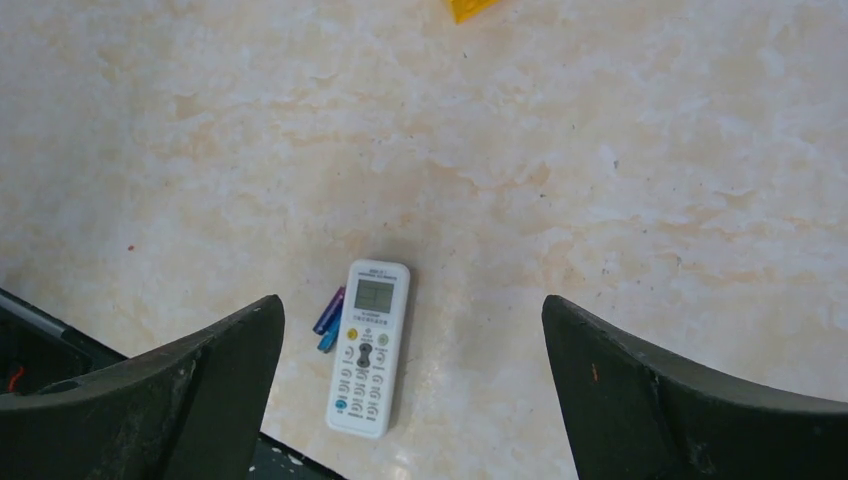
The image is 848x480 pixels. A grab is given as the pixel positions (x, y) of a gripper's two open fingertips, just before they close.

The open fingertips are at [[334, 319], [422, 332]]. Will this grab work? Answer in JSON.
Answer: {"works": true}

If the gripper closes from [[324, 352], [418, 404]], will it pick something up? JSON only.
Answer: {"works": true}

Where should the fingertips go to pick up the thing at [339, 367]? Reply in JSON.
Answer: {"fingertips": [[333, 338], [416, 352]]}

